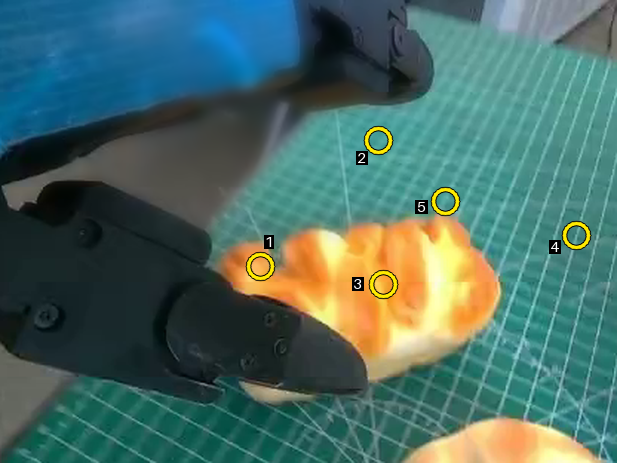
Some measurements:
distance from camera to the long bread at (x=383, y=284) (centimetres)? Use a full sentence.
In camera coordinates, the long bread at (x=383, y=284) has a depth of 21.7 cm.
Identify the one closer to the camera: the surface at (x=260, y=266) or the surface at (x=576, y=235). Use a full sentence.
In the depth comparison of the surface at (x=260, y=266) and the surface at (x=576, y=235), the closer one is the surface at (x=260, y=266).
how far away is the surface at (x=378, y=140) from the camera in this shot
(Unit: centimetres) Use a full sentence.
The surface at (x=378, y=140) is at a depth of 33.9 cm.
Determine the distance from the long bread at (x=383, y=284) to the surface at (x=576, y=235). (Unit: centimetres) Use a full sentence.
Measured in 3D, the distance from the long bread at (x=383, y=284) to the surface at (x=576, y=235) is 13.6 cm.
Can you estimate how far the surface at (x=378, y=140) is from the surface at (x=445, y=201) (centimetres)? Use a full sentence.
The surface at (x=445, y=201) and the surface at (x=378, y=140) are 5.8 cm apart.
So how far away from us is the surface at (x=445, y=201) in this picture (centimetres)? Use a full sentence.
The depth of the surface at (x=445, y=201) is 30.8 cm.
